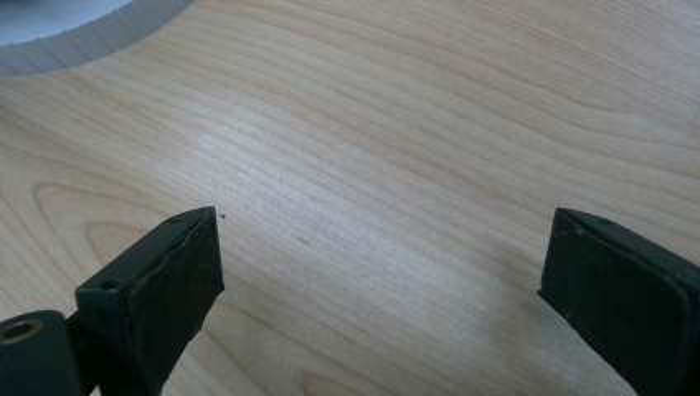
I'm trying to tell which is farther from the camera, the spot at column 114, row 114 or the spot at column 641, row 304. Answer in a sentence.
Of the spot at column 114, row 114 and the spot at column 641, row 304, the camera is farther from the spot at column 114, row 114.

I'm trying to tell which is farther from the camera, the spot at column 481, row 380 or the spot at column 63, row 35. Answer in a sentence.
Of the spot at column 481, row 380 and the spot at column 63, row 35, the camera is farther from the spot at column 63, row 35.

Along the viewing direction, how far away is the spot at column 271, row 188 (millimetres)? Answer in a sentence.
The spot at column 271, row 188 lies at roughly 122 millimeters from the camera.

